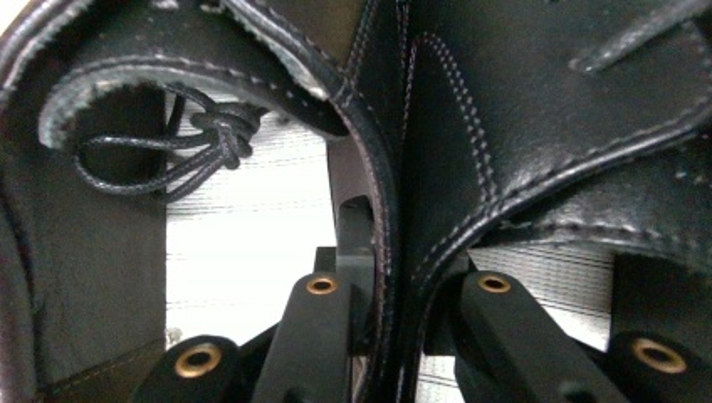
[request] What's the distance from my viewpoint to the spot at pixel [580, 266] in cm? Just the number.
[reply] 18.6
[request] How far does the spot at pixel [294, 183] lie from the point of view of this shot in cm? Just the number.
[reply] 20.5
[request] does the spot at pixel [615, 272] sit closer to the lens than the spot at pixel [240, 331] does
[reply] Yep
